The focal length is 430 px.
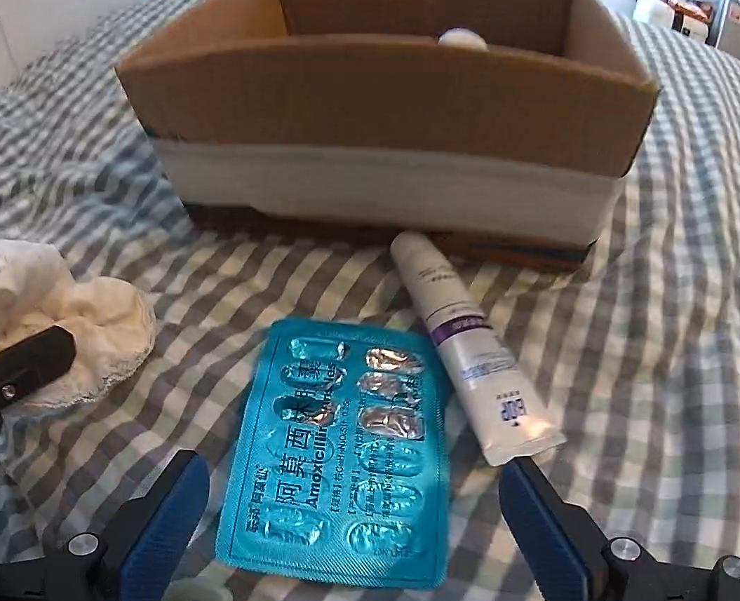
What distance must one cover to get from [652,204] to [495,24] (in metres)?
0.161

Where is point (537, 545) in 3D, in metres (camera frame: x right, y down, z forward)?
(0.038, 0.053, 0.079)

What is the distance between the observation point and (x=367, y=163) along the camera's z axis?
168mm

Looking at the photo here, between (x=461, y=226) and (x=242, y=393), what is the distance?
0.382ft

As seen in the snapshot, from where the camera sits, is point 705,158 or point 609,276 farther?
point 705,158

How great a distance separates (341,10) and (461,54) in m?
0.204

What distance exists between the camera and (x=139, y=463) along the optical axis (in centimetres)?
12.9

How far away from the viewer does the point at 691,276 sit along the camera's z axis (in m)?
0.179

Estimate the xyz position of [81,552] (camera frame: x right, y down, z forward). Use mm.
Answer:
(-54, 46, 57)

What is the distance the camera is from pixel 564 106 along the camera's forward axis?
0.128 metres

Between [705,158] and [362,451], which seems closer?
[362,451]

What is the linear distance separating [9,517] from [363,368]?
0.557 ft

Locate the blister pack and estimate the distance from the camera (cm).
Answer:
[339,460], 12.6 cm

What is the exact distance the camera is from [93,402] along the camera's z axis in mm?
147

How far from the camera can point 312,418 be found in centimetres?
13.4

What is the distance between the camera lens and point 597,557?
0.207 ft

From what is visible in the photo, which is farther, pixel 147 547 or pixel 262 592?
pixel 262 592

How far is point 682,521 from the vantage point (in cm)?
10.4
